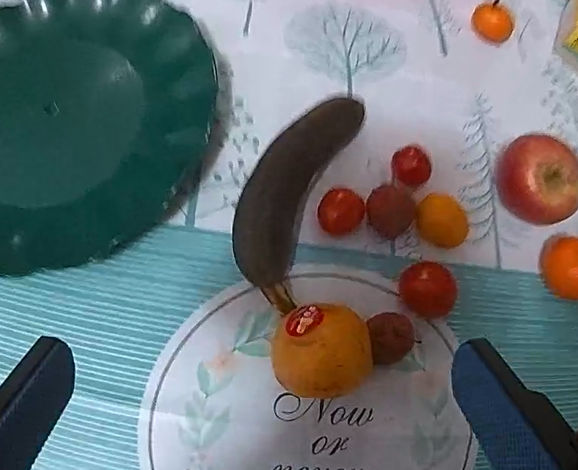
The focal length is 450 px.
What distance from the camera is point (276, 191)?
10.05 inches

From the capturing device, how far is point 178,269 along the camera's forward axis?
0.860ft

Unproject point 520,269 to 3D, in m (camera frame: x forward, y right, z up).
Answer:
(0.292, 0.166, -0.026)

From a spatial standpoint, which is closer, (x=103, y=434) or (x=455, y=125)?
(x=103, y=434)

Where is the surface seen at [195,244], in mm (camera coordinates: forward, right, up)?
(268, -56, -6)

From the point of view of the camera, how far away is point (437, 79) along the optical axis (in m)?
0.337

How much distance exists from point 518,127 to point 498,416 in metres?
0.313

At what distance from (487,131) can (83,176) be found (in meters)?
0.299

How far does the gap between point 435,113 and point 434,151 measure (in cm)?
3.5

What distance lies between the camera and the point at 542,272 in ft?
0.961

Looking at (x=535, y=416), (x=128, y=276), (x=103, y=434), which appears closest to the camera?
(x=535, y=416)

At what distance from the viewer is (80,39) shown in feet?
0.976

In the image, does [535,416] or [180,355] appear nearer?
[535,416]

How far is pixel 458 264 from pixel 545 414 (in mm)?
219

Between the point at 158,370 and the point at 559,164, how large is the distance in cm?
28.3

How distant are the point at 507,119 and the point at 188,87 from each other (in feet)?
0.834

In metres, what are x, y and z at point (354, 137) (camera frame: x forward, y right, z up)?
(0.296, 0.044, 0.065)

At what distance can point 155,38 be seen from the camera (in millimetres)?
297

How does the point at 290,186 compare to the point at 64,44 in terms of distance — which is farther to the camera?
the point at 64,44

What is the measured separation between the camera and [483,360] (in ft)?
0.324

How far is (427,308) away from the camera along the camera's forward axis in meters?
0.255

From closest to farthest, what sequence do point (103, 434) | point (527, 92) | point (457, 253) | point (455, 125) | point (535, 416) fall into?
point (535, 416), point (103, 434), point (457, 253), point (455, 125), point (527, 92)

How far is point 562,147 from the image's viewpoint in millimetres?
261
